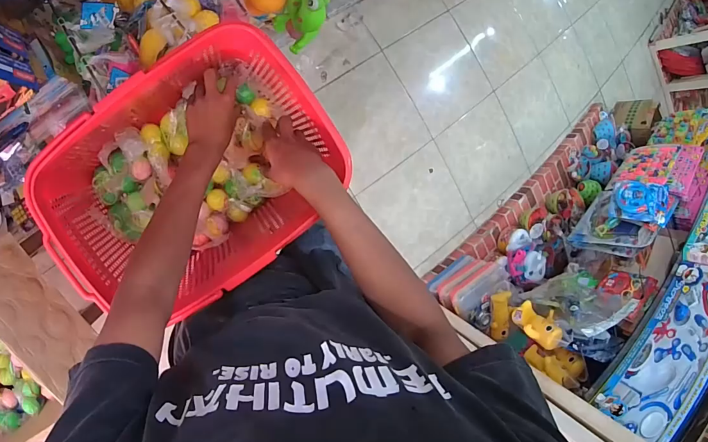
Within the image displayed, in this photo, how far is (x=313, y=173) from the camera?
48.6cm

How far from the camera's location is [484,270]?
1409 mm

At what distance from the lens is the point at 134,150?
550mm

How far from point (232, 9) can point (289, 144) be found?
1.145ft

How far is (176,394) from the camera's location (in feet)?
0.890

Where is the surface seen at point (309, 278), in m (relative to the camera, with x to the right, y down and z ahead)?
(-0.058, 0.077, 0.525)

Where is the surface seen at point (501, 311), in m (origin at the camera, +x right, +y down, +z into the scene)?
(0.536, 0.326, 1.316)

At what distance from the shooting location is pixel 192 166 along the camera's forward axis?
0.485m

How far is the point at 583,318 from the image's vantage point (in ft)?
3.141

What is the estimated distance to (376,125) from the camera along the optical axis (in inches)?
56.71

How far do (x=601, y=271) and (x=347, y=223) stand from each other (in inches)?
72.04

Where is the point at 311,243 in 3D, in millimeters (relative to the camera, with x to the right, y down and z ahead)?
(-69, 37, 647)

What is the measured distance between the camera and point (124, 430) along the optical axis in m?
0.204

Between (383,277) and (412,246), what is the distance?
1.232 metres

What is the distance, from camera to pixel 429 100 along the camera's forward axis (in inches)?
59.28
